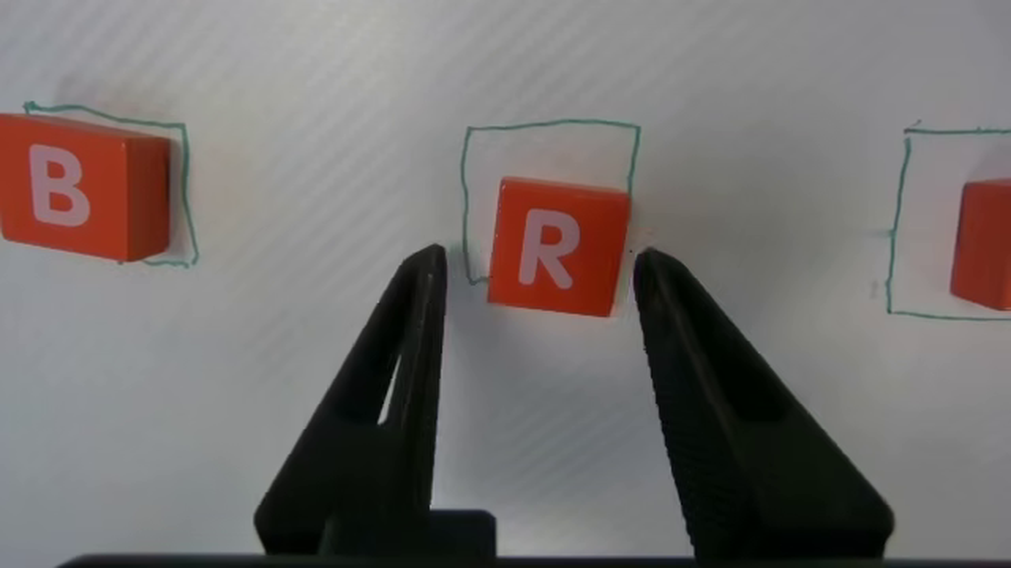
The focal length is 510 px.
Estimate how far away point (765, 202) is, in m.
0.127
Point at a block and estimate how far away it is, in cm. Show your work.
Location: (82, 171)
Endpoints: (71, 251), (94, 126)
Size in the image = sqrt((94 - 71)^2 + (251 - 126)^2) = 127 px
True size: about 3.0 cm
Distance from the camera = focal length * true size / size in the image = 510 * 3.0 / 127 = 12.0 cm
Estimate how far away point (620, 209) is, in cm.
11.4
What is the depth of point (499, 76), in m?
0.121
